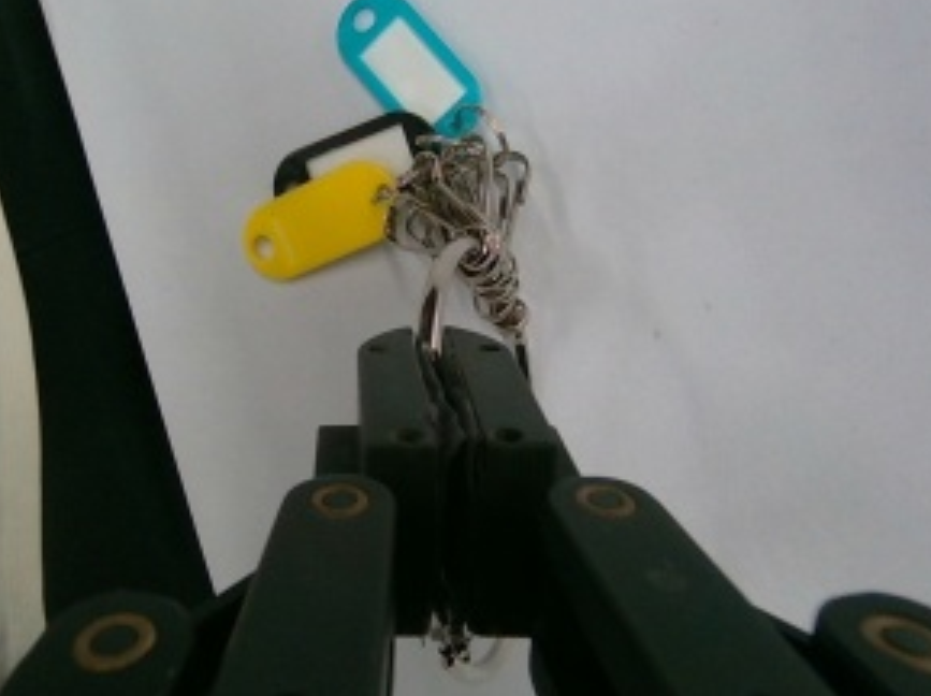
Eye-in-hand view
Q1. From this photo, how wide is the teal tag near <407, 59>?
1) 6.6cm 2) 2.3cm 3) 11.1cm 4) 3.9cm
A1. 2)

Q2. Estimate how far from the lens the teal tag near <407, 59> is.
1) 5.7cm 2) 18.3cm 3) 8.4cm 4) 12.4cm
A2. 2)

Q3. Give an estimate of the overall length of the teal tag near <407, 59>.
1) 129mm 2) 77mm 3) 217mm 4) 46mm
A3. 4)

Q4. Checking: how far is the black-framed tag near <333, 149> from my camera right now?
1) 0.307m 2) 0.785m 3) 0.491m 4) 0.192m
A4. 4)

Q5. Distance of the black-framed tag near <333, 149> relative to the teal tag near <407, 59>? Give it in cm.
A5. 3.0cm

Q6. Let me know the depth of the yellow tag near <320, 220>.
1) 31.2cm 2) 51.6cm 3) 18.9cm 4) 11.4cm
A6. 3)

